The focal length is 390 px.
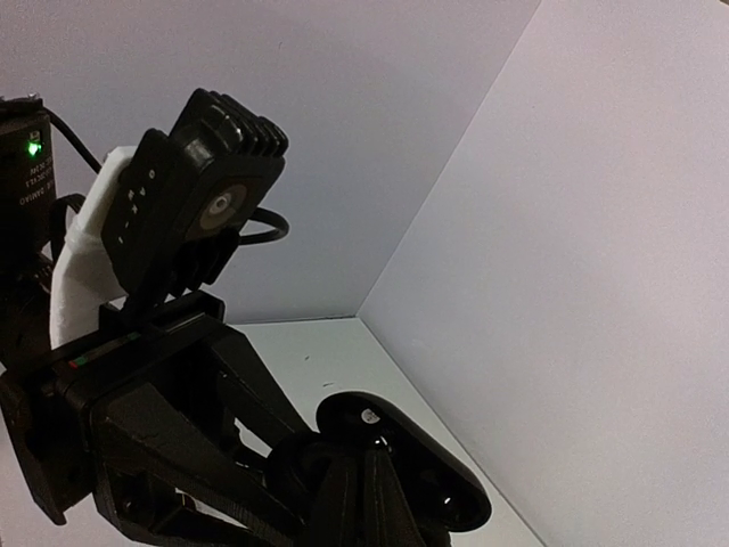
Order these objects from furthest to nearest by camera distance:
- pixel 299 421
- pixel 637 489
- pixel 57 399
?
1. pixel 637 489
2. pixel 299 421
3. pixel 57 399

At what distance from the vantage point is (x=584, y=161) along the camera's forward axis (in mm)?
536

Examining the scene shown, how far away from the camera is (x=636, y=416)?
0.46 m

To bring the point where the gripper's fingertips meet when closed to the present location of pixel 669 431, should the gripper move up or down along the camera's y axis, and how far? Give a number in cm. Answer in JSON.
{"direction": "down", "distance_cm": 18.1}

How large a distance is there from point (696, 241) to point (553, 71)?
0.37 metres

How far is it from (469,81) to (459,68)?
0.04m

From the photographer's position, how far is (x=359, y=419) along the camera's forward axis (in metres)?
0.11

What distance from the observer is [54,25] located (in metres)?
0.25

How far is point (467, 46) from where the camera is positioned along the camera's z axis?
56.1 centimetres

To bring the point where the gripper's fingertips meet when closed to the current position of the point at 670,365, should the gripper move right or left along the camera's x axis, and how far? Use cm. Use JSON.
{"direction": "right", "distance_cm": 45.7}

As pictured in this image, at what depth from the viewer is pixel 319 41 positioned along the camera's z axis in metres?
0.43

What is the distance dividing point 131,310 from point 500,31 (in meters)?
0.72

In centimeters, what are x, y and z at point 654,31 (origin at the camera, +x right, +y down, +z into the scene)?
(48.6, -39.7, 42.3)

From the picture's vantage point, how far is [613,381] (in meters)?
0.49

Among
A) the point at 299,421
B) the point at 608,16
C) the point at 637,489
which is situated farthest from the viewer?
the point at 608,16

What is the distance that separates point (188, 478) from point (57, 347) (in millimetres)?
58

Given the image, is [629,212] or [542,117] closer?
[629,212]

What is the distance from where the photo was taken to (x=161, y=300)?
0.332 ft

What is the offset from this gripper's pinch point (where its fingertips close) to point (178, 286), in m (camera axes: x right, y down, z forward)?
(-0.049, -0.049, 0.009)

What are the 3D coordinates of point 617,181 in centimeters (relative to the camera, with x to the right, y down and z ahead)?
(40.2, -14.2, 49.9)

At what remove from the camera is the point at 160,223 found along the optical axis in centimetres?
7.9

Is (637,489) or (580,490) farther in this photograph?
(580,490)

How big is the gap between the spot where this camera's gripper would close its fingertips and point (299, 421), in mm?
35

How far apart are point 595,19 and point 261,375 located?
29.64 inches

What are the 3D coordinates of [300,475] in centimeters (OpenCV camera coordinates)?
(-1.5, 5.5, 9.8)

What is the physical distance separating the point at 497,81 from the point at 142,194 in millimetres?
735

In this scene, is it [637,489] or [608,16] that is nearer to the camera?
[637,489]
